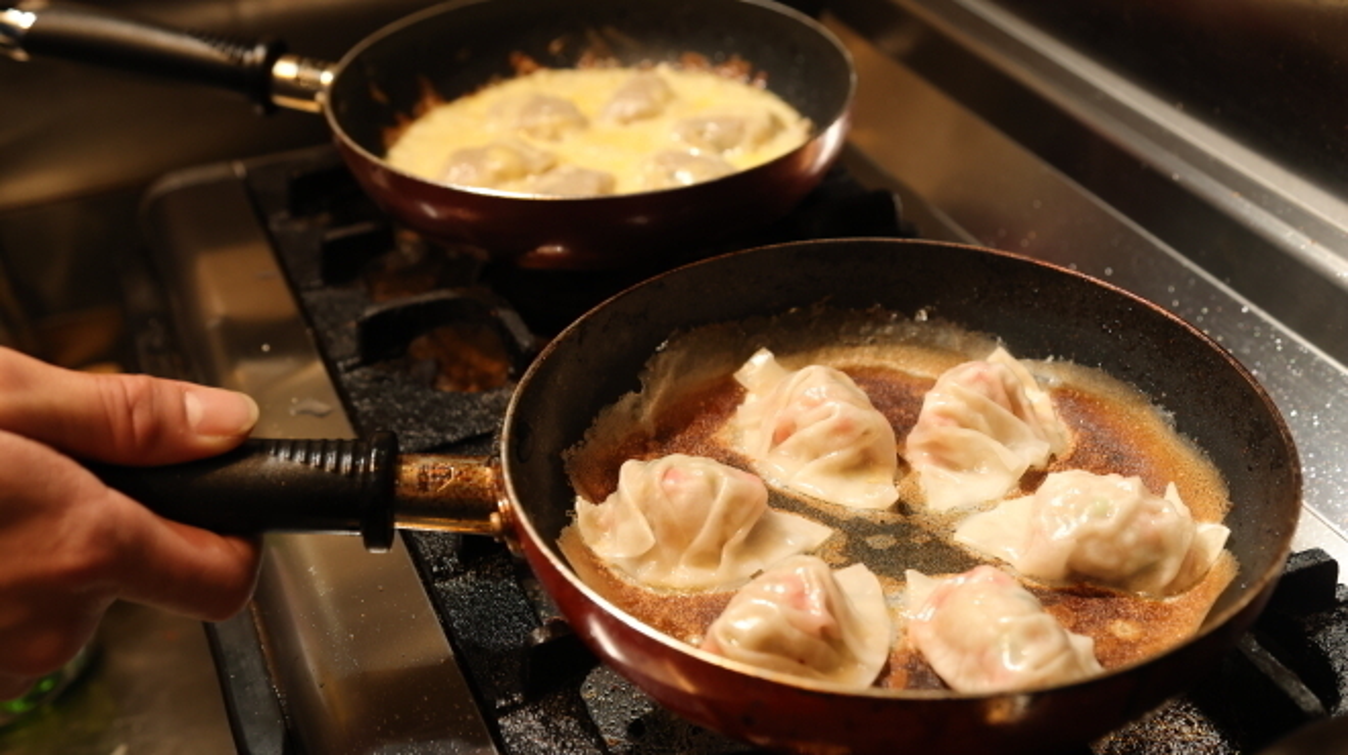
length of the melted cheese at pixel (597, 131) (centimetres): 18.4
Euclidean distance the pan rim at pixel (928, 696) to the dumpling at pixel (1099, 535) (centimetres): 10.7
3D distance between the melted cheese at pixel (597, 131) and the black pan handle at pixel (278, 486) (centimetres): 30.6
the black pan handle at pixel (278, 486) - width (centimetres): 2.4
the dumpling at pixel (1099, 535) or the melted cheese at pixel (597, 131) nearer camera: dumpling
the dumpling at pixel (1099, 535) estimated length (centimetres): 7.7
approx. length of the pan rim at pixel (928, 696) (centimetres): 20.4
